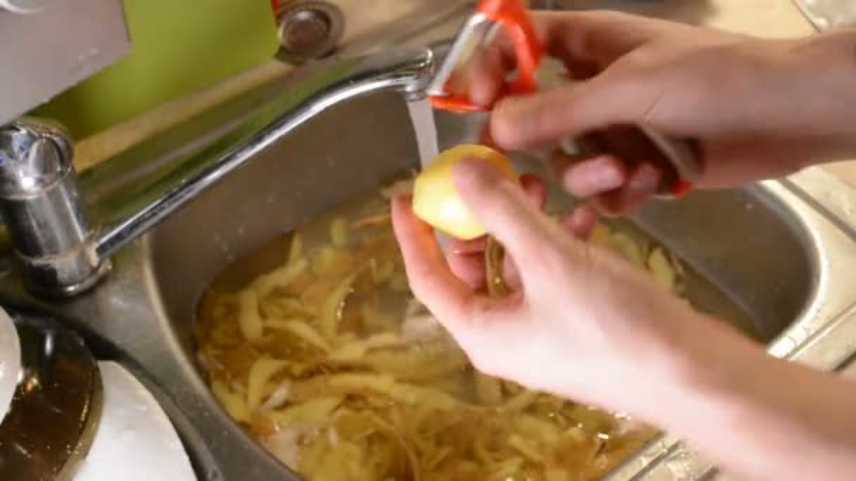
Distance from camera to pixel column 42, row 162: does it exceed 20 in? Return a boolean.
true
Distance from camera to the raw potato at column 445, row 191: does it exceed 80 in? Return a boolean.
false
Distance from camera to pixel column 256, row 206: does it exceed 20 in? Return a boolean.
true
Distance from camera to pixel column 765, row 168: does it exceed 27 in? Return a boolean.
true
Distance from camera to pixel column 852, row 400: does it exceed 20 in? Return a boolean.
true
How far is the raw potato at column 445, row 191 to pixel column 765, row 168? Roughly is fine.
The distance is about 19 cm.
